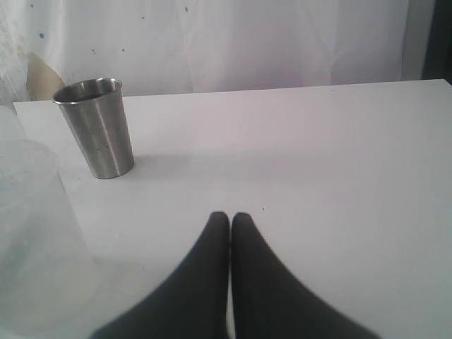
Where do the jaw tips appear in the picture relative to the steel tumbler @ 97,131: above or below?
below

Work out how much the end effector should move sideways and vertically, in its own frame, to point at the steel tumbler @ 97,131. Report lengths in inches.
5.7 inches left and 1.5 inches down

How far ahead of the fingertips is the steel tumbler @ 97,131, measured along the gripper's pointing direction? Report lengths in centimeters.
28.4 centimeters

